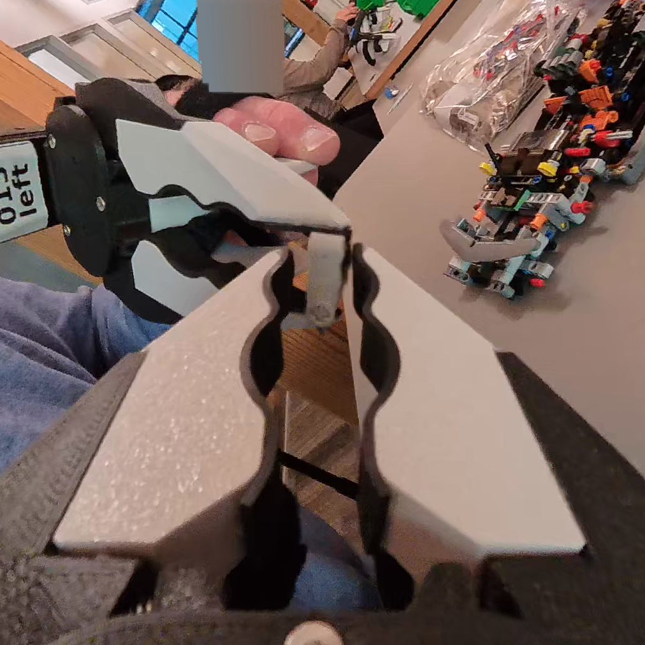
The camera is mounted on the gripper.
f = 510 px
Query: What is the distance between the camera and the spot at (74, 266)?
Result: About 747 millimetres
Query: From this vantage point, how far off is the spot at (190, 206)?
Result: About 215 millimetres
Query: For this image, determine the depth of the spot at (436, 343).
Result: About 97 millimetres
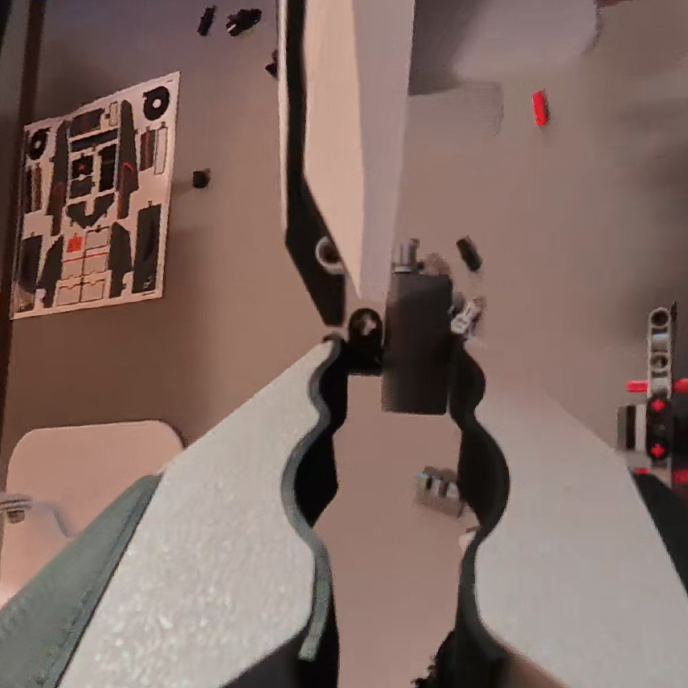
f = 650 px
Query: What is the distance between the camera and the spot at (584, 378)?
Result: About 264 millimetres
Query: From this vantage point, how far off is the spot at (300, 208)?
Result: About 161 millimetres
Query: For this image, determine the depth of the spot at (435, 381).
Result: About 147 millimetres
